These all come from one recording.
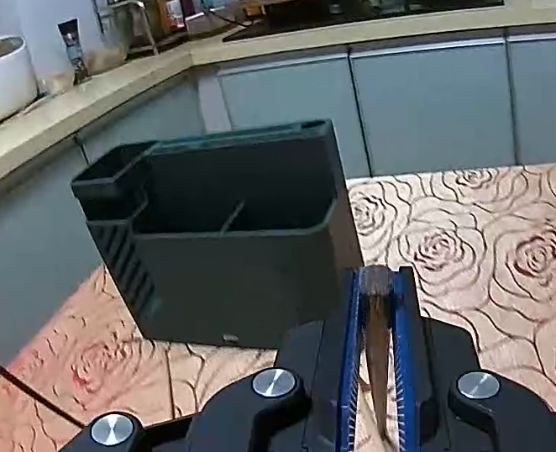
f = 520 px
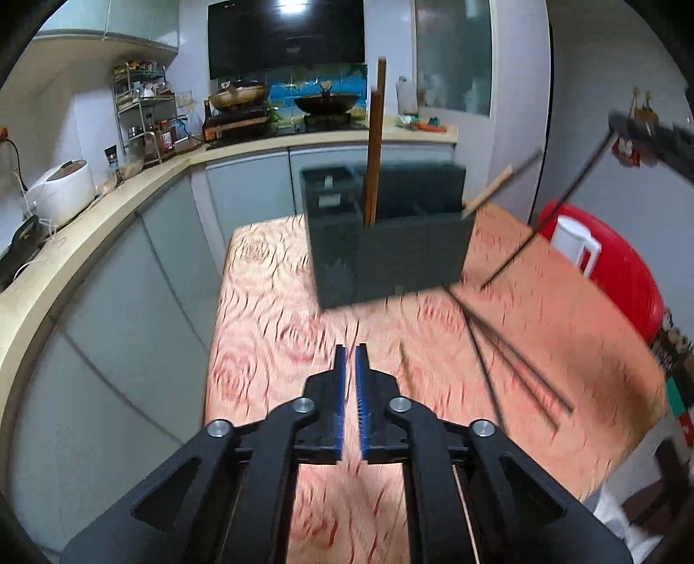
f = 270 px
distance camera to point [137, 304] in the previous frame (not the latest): 449 millimeters
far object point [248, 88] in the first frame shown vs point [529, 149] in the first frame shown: point [248, 88] in the first frame shown
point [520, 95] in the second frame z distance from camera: 659 millimeters
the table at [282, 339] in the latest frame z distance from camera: 307 millimeters
